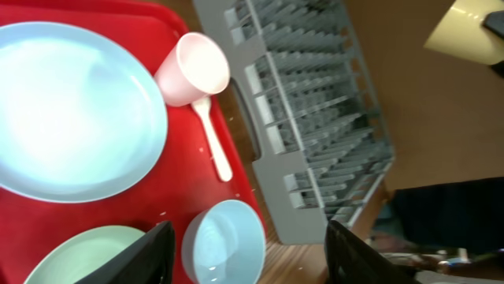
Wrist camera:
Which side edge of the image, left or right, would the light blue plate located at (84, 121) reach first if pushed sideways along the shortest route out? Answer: left
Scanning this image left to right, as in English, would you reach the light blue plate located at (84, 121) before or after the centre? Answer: before
